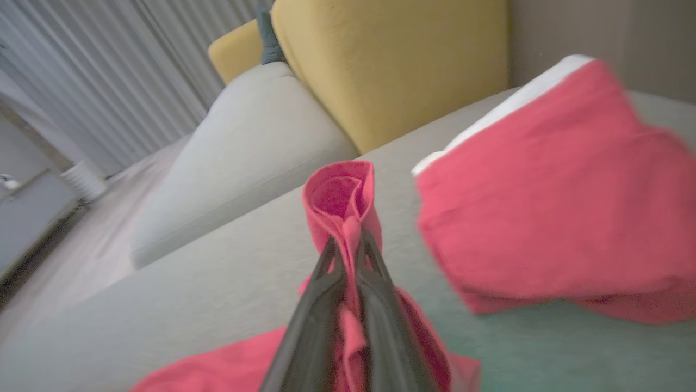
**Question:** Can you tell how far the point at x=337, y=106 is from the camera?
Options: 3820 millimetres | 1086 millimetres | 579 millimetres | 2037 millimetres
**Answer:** 579 millimetres

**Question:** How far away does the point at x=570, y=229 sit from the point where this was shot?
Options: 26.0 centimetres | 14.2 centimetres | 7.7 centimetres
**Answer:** 14.2 centimetres

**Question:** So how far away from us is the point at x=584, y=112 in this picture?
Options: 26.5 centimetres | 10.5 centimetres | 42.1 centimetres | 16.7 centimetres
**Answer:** 16.7 centimetres

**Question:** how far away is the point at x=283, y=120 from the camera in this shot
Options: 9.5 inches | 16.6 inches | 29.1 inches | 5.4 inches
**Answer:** 29.1 inches

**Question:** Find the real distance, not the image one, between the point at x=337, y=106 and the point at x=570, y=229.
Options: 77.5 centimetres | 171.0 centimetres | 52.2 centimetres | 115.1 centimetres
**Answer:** 52.2 centimetres

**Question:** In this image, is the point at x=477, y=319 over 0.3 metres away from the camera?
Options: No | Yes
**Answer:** No

